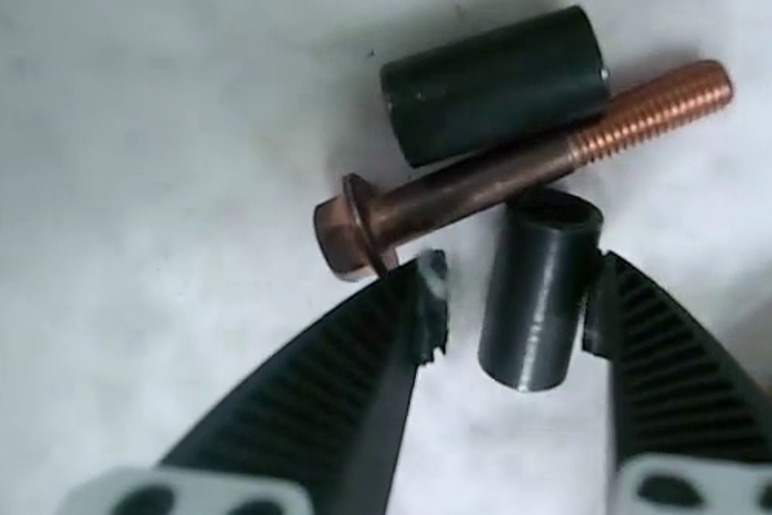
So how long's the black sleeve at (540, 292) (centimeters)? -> 3.6 centimeters
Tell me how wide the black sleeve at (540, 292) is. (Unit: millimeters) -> 17 millimeters
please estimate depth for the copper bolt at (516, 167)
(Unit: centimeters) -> 11.5 centimeters
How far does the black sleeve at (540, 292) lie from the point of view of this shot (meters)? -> 0.118 meters
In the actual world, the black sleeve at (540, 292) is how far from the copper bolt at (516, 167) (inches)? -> 0.9 inches
